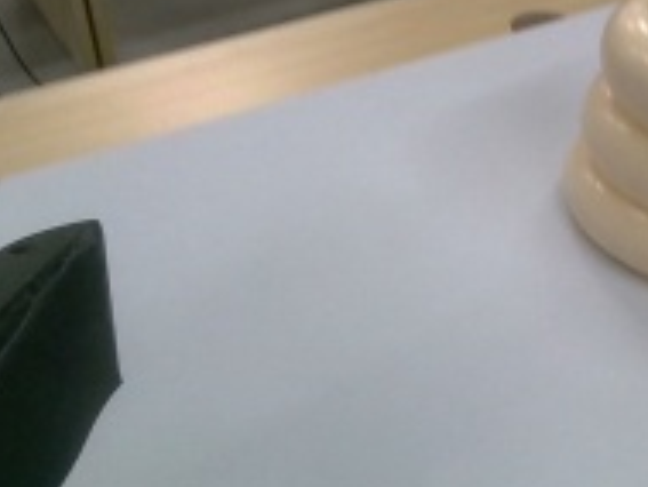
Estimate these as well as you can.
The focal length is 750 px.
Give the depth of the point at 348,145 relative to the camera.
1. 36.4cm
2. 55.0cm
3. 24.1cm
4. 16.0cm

1

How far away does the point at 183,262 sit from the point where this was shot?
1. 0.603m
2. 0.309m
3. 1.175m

2

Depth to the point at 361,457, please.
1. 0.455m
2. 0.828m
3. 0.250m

3

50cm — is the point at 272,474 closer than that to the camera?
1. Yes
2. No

1

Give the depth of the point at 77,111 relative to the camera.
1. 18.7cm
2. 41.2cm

2

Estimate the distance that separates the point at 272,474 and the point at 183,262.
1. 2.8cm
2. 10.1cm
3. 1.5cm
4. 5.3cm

2

